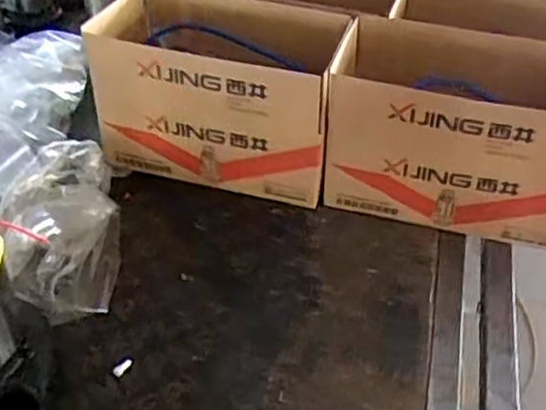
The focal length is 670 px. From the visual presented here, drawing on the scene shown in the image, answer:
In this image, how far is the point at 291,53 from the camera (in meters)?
1.030

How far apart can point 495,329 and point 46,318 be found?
527mm

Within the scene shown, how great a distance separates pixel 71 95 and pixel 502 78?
2.158ft

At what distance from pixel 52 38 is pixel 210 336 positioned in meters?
0.605

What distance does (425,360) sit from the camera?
765mm

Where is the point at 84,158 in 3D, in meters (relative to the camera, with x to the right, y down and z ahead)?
(-0.251, -0.064, 0.923)

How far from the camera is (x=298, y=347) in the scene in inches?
30.59

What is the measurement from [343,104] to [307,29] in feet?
0.674

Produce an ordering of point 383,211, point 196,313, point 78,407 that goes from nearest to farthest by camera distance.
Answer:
point 78,407
point 196,313
point 383,211

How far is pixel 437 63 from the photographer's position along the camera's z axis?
3.080ft

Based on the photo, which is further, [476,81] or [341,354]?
[476,81]

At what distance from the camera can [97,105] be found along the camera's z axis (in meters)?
0.938

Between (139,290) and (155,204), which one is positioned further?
(155,204)

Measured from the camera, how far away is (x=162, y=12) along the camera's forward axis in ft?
3.339

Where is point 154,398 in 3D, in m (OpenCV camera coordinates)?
(-0.122, 0.202, 0.726)

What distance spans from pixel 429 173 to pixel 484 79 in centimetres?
19.9

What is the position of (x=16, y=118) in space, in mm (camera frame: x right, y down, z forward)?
(-374, -128, 1017)

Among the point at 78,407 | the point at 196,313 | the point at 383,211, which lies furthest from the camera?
the point at 383,211

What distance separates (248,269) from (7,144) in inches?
16.93

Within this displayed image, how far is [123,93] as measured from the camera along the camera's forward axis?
907 mm

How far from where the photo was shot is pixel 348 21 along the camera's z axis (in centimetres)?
94.2

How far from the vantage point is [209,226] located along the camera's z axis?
922 mm

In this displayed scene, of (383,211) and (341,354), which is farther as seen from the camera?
(383,211)
